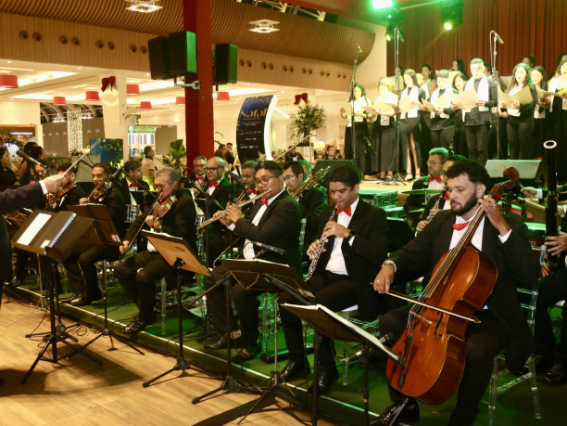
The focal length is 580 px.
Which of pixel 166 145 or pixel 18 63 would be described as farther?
pixel 166 145

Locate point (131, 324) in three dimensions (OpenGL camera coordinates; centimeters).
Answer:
(-133, -97, -501)

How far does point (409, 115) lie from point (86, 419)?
8.64m

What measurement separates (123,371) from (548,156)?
3285 millimetres

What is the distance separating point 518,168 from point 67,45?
8.73 m

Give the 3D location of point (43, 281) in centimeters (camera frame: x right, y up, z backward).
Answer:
(-278, -79, -657)

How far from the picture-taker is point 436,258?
130 inches

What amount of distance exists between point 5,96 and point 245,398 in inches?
724

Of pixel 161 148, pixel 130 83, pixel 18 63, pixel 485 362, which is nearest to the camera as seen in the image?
pixel 485 362

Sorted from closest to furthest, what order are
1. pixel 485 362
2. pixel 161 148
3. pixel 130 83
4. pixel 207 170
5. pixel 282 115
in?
pixel 485 362, pixel 207 170, pixel 282 115, pixel 130 83, pixel 161 148

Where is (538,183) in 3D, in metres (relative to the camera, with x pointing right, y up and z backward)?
(3.08, 0.36, -7.07)

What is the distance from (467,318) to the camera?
2.62 meters

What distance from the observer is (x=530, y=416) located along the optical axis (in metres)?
3.22

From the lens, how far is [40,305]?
609 cm

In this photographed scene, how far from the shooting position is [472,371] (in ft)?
9.24

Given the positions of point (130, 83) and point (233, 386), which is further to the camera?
point (130, 83)

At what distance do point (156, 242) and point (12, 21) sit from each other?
338 inches

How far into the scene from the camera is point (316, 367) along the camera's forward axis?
2.75 m

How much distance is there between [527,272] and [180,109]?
2257 centimetres

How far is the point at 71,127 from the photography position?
15.1 meters

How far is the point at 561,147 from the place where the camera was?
917 cm

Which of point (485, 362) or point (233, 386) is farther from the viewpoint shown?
point (233, 386)

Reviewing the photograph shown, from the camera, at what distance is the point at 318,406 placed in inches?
141
